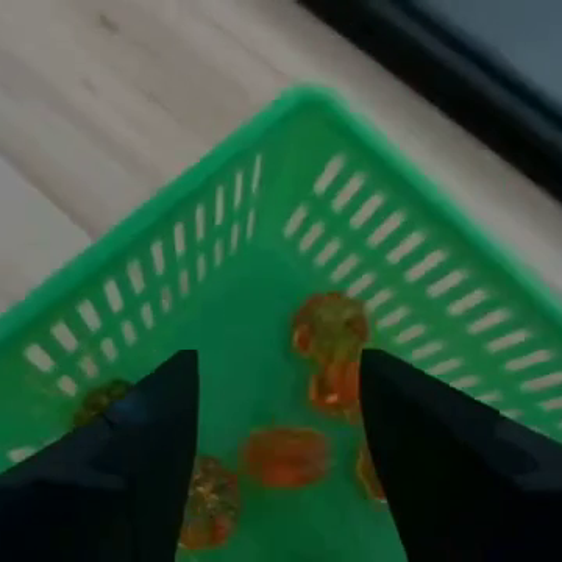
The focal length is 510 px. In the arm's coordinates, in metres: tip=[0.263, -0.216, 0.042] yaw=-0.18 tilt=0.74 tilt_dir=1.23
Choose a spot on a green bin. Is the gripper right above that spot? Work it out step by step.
Green bin: pixel (195, 297)
Where the gripper would land: (243, 399)
Gap right in the image ≈ -0.015 m
Gap up in the image ≈ 0.031 m
Image right, in the arm's axes = (cos(yaw), sin(yaw)) = (cos(-0.18), sin(-0.18)) = (0.984, -0.179)
Image up, in the arm's axes = (-sin(yaw), cos(yaw)) = (0.179, 0.984)
Move = gap right * image right + gap up * image up = -0.015 * (0.984, -0.179) + 0.031 * (0.179, 0.984) = (-0.009, 0.033) m
Goal = tip + move = (0.263, -0.216) + (-0.009, 0.033) = (0.254, -0.183) m
Distance to move = sqrt((-0.009)^2 + 0.033^2) = 0.034 m
Lined up (within 0.02 m)? 0.034 >= 0.02, so no
